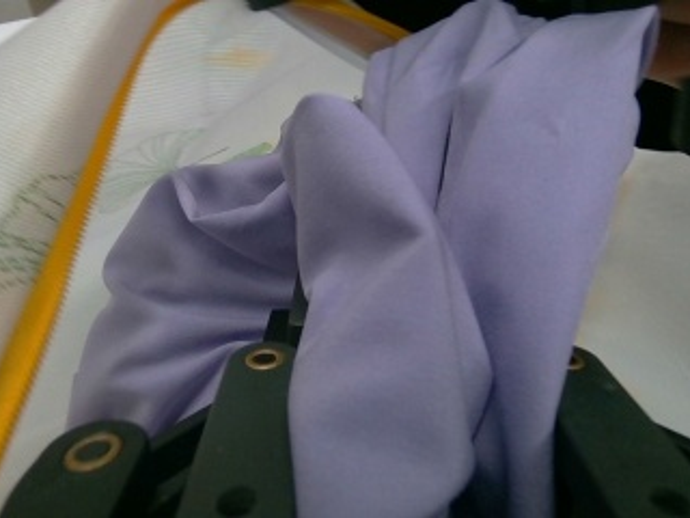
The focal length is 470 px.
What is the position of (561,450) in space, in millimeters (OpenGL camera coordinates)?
(29, -26, -63)

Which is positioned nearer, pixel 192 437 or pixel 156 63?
pixel 192 437

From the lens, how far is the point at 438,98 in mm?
88

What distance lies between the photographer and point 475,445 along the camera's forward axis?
68 millimetres

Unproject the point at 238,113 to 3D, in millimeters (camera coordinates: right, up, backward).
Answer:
(-65, 88, -283)

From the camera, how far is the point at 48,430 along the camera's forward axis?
0.135 metres

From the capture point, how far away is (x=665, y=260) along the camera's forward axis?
23.4 centimetres

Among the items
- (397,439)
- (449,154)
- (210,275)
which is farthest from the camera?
(210,275)

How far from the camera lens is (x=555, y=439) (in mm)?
65

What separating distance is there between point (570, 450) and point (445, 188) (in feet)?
0.142

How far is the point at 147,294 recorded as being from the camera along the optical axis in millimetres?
115

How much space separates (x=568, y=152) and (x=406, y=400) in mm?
45

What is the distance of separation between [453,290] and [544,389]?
1.9cm

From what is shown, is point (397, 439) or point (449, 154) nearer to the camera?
point (397, 439)

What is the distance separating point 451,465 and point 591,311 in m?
0.172

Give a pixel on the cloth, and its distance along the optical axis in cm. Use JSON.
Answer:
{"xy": [389, 268], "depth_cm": 7.0}

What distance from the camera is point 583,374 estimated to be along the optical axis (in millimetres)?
75

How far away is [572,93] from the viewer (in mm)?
76
